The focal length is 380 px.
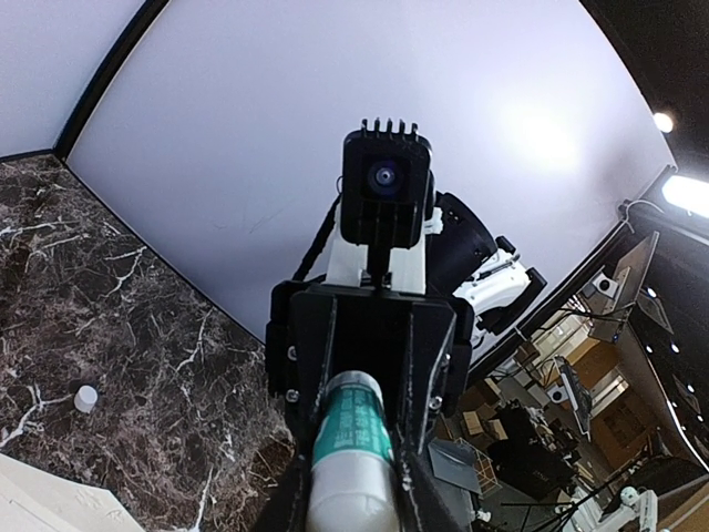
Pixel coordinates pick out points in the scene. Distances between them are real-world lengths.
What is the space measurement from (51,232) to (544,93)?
2.935ft

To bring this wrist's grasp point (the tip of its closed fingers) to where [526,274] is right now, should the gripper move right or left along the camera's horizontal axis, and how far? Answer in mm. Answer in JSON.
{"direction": "right", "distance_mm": 234}

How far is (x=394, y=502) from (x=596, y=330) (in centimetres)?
82.1

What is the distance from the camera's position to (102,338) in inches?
17.02

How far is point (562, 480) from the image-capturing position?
299.3cm

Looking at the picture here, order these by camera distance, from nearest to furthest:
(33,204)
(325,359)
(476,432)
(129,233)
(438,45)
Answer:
1. (325,359)
2. (33,204)
3. (438,45)
4. (129,233)
5. (476,432)

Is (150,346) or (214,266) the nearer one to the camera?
(150,346)

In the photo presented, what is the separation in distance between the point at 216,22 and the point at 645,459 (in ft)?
11.095

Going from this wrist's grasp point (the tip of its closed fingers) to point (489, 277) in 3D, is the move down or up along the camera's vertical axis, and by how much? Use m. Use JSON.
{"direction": "up", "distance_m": 0.043}

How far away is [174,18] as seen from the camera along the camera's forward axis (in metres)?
0.581

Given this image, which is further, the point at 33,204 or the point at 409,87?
the point at 409,87

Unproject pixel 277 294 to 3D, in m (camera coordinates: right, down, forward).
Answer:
(-0.035, 0.014, 0.193)

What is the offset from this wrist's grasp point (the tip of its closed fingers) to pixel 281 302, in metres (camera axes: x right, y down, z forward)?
(-0.035, -0.037, 0.099)

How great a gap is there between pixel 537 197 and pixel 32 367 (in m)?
0.851

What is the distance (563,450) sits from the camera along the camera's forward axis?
310.2 cm

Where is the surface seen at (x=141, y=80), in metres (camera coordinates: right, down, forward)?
(-0.407, -0.373, 0.621)

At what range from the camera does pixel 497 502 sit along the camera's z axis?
2.572 meters

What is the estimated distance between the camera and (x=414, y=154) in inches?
5.93

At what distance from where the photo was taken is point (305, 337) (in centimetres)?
14.5

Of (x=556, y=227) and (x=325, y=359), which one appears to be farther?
(x=556, y=227)

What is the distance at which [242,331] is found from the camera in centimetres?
69.9

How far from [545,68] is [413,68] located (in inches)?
10.32

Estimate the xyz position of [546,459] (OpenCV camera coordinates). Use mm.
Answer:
(1890, 1794, 2912)

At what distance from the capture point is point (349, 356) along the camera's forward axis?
180mm

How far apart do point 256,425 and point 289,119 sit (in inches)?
20.46

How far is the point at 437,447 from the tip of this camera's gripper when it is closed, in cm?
90.6

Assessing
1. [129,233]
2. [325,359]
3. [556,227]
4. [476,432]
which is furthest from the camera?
[476,432]
